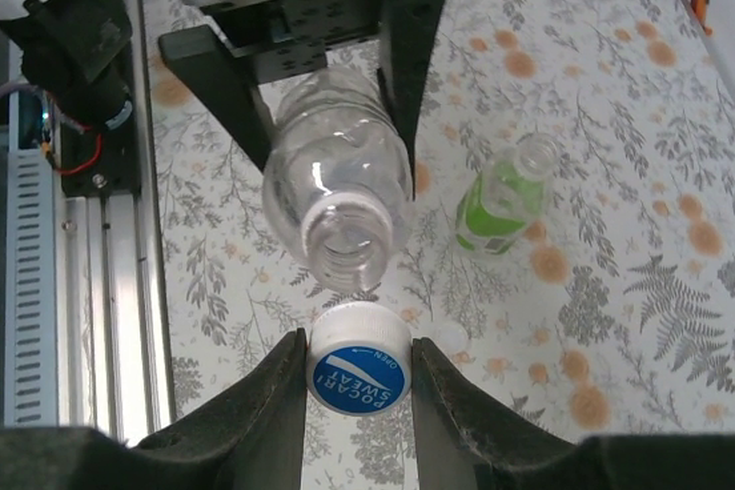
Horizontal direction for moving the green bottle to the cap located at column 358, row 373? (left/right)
left

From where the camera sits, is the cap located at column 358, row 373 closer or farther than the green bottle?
closer

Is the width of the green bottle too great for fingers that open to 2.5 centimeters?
Yes.

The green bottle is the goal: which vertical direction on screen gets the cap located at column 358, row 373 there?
up

